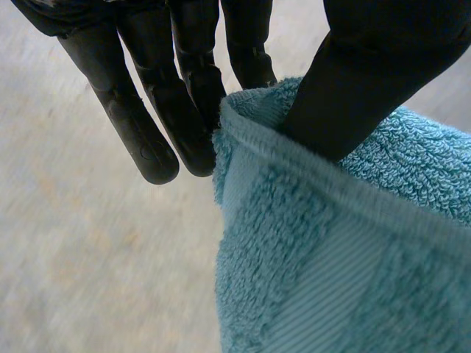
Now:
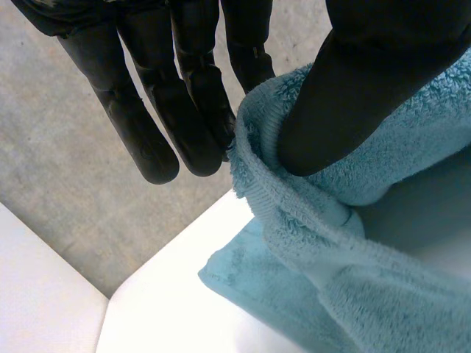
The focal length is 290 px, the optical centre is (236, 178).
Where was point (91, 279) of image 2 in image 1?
out of view
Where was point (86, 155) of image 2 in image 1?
[101, 343]
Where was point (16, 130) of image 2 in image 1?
[41, 311]
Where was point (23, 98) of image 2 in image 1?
[59, 279]
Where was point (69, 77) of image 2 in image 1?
[106, 260]
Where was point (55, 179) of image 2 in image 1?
out of view
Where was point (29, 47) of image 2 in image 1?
[79, 231]
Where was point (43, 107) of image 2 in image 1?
[73, 288]
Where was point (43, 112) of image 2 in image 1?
[72, 294]
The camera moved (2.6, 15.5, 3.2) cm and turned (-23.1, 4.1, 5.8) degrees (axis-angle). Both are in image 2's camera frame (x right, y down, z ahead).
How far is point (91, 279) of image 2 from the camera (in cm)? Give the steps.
Same point in image 1: out of view, so can't triangulate
Depth by eye: about 62.1 cm
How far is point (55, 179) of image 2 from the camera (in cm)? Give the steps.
Same point in image 1: out of view, so can't triangulate
Depth by eye: about 58.1 cm
